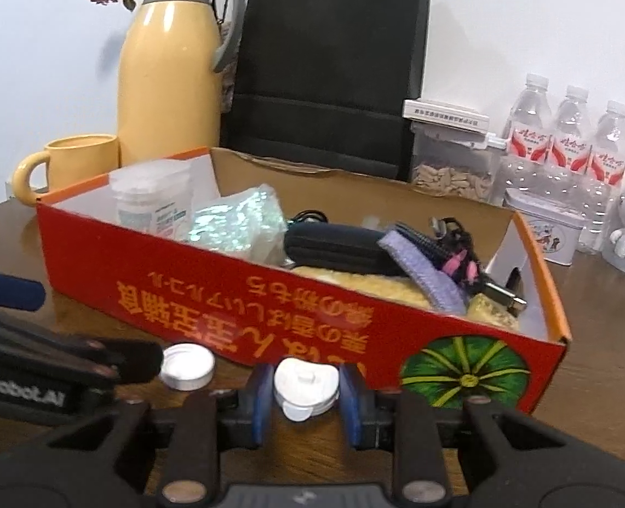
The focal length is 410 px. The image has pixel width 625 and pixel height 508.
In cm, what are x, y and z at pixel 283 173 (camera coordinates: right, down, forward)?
(-2.9, -8.1, 40.6)

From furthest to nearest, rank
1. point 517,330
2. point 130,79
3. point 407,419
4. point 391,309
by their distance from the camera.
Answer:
point 130,79
point 517,330
point 391,309
point 407,419

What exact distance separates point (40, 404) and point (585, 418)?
10.84 inches

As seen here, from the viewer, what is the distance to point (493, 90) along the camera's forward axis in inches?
20.33

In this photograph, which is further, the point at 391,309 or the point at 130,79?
the point at 130,79

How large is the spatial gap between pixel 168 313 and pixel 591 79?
1.995ft

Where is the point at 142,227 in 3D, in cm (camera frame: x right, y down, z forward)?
(-11.6, -1.9, 26.0)

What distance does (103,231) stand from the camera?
210 millimetres

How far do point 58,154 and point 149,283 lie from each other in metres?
0.300

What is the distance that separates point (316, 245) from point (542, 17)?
523 millimetres

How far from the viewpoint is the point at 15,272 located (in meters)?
0.279

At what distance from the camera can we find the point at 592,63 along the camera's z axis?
43.7 cm

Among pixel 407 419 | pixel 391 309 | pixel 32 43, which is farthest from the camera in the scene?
pixel 32 43

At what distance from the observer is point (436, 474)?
0.193 feet

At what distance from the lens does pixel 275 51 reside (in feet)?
1.683

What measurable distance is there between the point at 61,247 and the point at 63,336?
0.158m

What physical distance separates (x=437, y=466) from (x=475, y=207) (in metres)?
0.324

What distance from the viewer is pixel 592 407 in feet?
0.673

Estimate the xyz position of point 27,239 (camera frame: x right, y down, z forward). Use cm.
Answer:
(-28.7, -1.9, 33.9)

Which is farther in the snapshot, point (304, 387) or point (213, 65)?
point (213, 65)

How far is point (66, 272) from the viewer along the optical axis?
0.244m

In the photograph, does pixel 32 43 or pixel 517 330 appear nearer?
pixel 517 330

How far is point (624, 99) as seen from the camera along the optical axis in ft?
1.426
